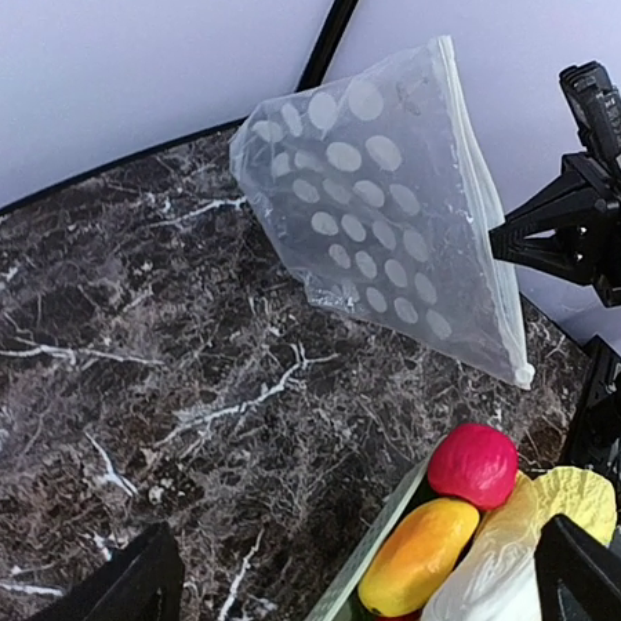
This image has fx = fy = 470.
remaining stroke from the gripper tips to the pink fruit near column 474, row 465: 202 millimeters
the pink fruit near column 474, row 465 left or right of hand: Right
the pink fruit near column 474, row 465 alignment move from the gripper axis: Right 94 millimeters, down 173 millimeters
